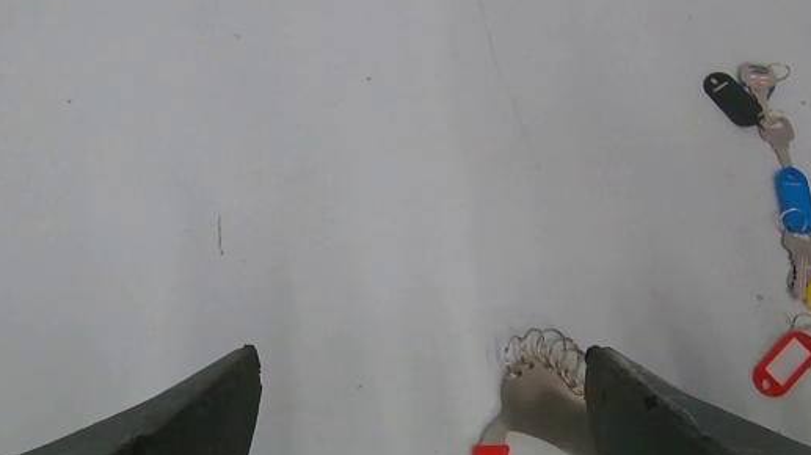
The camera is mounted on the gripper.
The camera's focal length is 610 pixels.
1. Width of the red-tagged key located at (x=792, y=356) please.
Something like 23 millimeters.
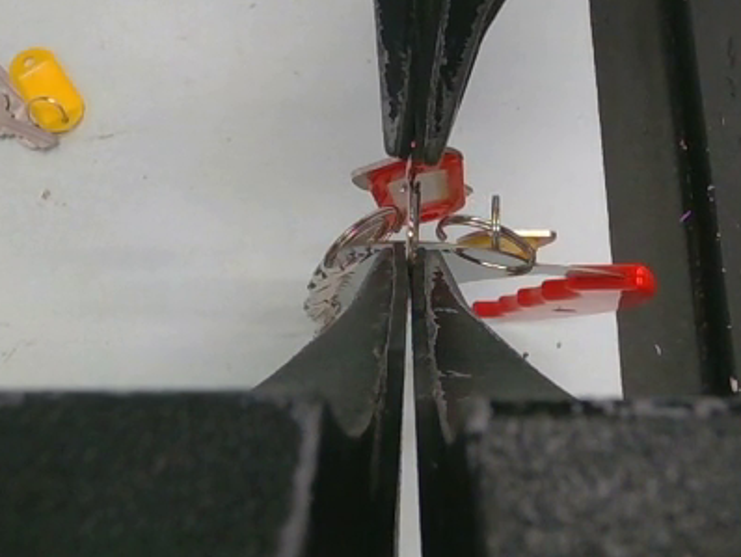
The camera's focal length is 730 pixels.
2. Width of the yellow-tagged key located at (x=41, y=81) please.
Something like 21 millimeters.
